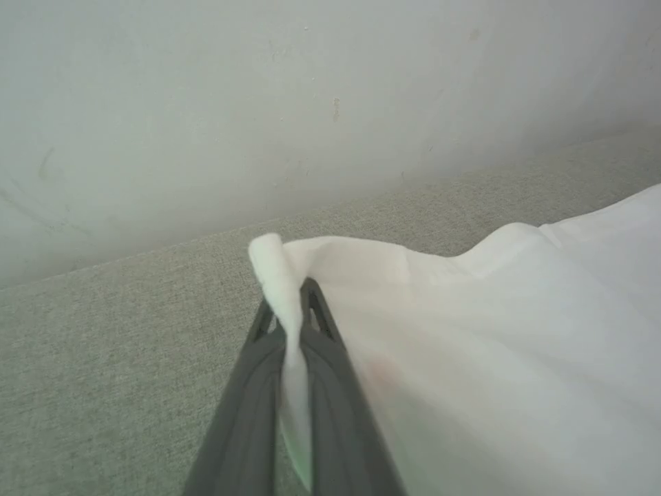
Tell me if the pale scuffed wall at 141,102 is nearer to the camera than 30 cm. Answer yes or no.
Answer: yes
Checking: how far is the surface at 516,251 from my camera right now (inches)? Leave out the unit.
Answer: 8.7
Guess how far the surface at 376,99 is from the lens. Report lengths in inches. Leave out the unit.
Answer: 11.3
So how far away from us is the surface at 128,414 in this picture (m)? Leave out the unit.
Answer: 0.135
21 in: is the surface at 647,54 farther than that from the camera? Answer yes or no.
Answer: no
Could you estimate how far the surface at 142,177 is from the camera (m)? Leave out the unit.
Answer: 0.266
